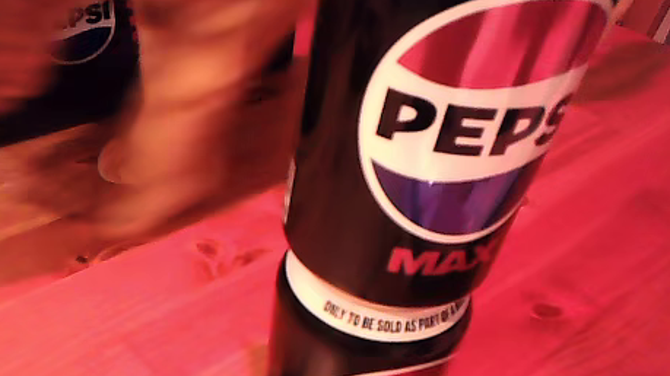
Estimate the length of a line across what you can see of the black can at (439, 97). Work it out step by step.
Real span ≈ 5.6 cm
Endpoints: (310, 76), (562, 118)
Span in the image = √((562 - 310)² + (118 - 76)²) = 255 px
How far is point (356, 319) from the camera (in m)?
0.186
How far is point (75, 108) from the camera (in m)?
0.443
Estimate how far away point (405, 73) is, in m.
0.133
